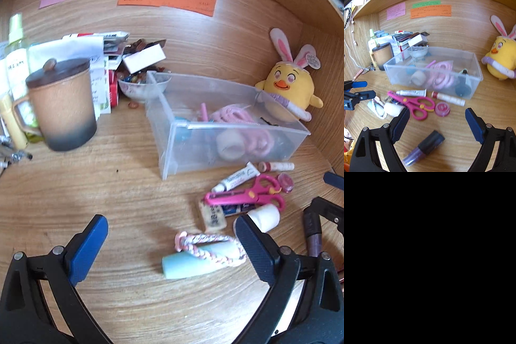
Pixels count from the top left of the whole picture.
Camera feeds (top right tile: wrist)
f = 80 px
More than 0.5 in wide: is that true of the small round pink pot at <442, 109>? True or false?
Answer: true
Of the red cap at <434, 94> and the black cap at <425, 147>, which has the smaller depth?
Answer: black cap
What depth does the camera see the small round pink pot at <442, 109> at, in inches? No need to be exact.
Answer: 7
